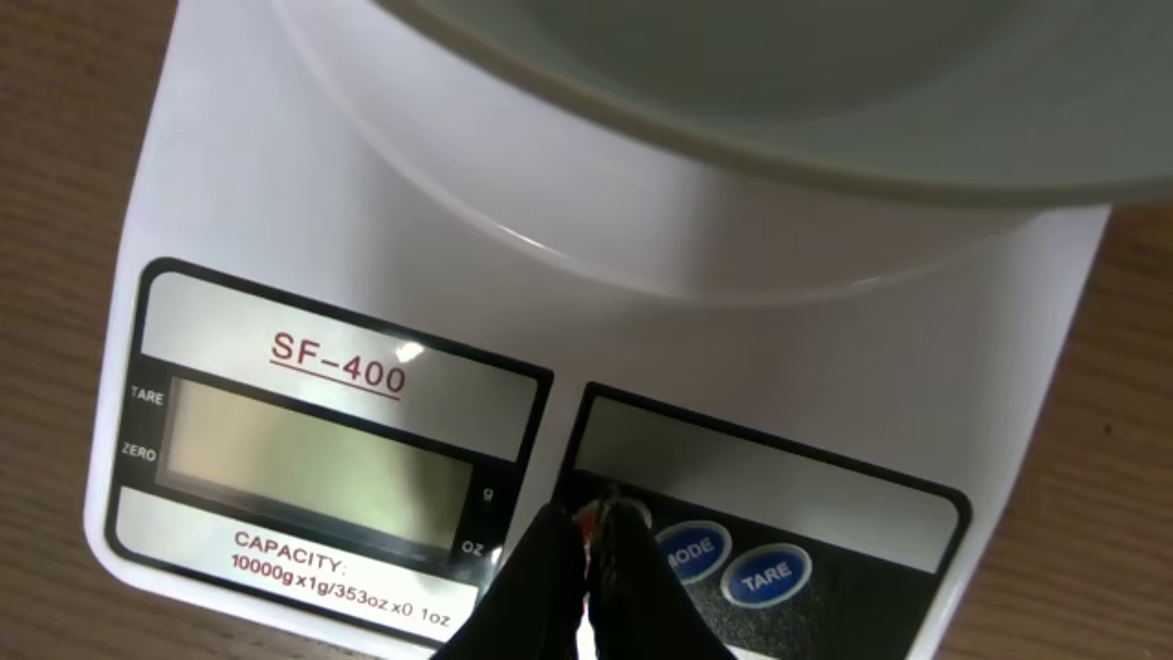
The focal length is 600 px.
the TARE button seen at (768, 582) long side:
0.6 in
estimated 3D distance, the grey display seen at (321, 461) to the bowl seen at (825, 76):
4.1 in
the scale seen at (241, 241) to the MODE button seen at (691, 552) dist:
3.5 in
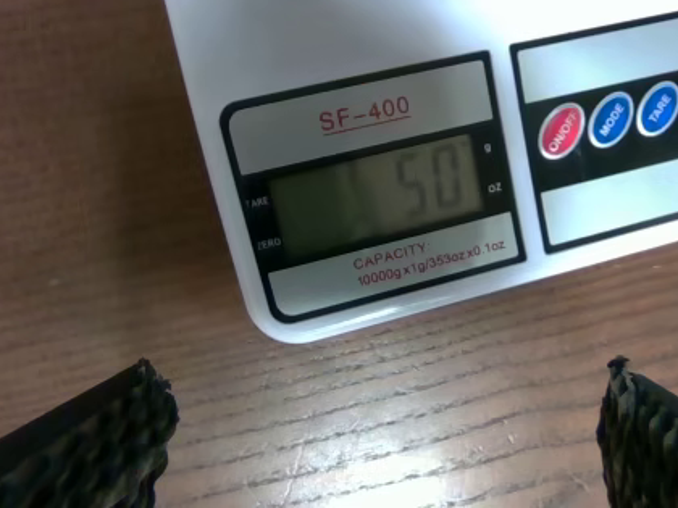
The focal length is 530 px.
the display seen at (364, 194) long side:
2.0 in
